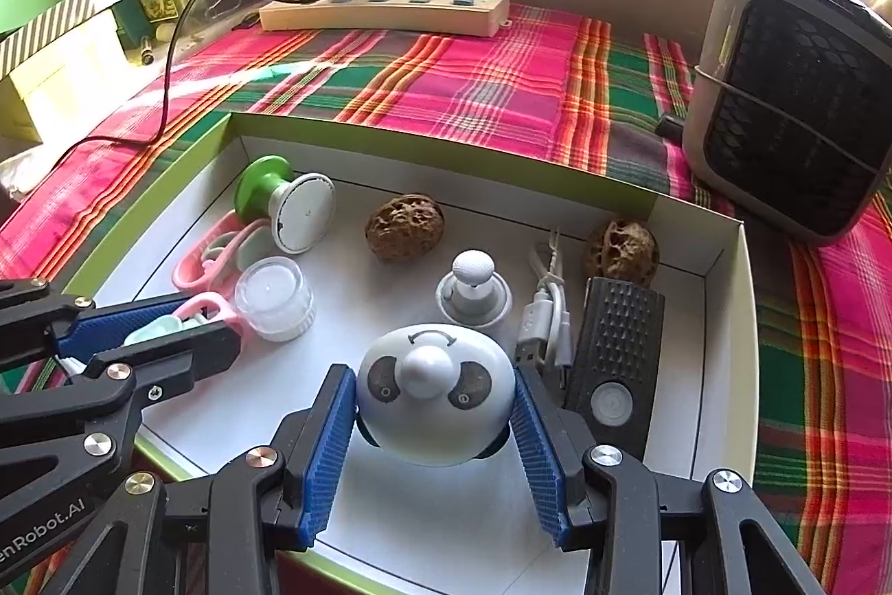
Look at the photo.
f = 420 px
If a cover slid in from the right edge of the image, would the black remote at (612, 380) be hidden before or after the white knob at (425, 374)? Before
Going sideways from the right border of the picture to the white knob, would the path cross the black remote's horizontal position? Yes
